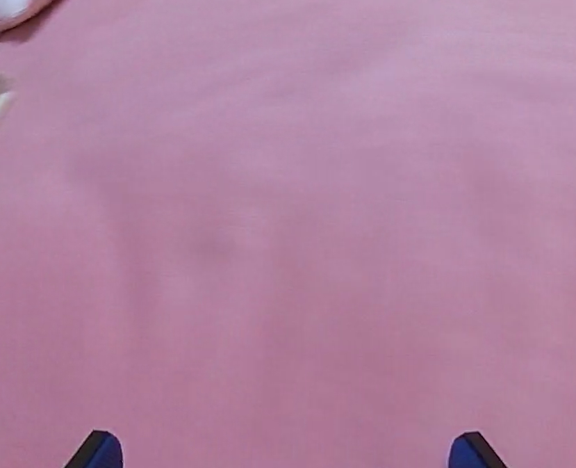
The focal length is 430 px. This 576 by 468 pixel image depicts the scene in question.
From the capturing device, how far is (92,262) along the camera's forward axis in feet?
0.81

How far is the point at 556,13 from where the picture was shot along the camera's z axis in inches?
8.10

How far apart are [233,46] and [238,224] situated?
0.15 m

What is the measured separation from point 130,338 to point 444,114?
7.76 inches

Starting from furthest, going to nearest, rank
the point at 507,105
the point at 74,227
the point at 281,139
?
1. the point at 74,227
2. the point at 281,139
3. the point at 507,105

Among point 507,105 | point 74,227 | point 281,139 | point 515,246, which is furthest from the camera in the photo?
point 74,227

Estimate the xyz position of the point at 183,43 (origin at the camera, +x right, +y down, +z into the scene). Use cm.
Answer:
(-8.4, -16.1, 32.3)

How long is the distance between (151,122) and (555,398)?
0.29m

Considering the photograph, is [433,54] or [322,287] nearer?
[322,287]

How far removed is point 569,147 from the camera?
6.49 inches

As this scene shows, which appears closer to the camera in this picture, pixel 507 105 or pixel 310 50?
pixel 507 105

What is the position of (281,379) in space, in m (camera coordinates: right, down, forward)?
(-0.003, 0.060, 0.169)

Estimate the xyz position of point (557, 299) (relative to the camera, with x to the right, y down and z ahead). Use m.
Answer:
(0.104, 0.021, 0.140)

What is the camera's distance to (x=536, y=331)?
139mm

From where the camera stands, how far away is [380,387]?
153 mm

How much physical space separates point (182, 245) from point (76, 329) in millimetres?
86

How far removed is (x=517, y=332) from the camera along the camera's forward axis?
0.464 ft

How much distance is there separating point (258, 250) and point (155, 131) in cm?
13.4

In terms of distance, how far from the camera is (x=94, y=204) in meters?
0.27

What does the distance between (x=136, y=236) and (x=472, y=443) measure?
0.674ft

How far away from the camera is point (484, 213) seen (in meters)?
0.17

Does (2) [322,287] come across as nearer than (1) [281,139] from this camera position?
Yes

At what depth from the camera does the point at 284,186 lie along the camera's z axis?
213mm
